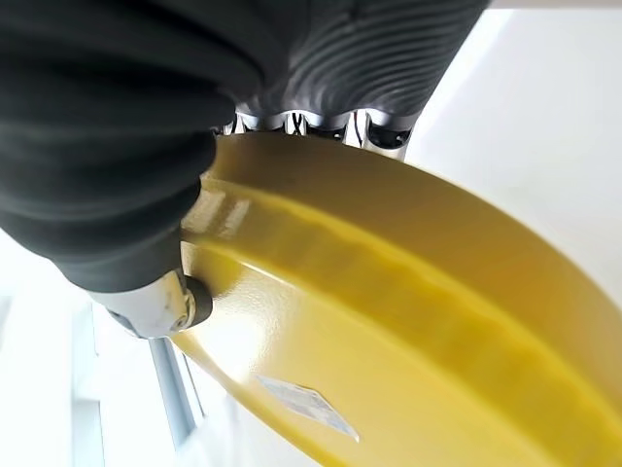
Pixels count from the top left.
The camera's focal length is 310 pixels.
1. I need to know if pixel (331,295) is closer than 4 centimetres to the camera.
No
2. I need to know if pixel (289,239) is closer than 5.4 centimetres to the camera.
No
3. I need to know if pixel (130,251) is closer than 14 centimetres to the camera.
Yes
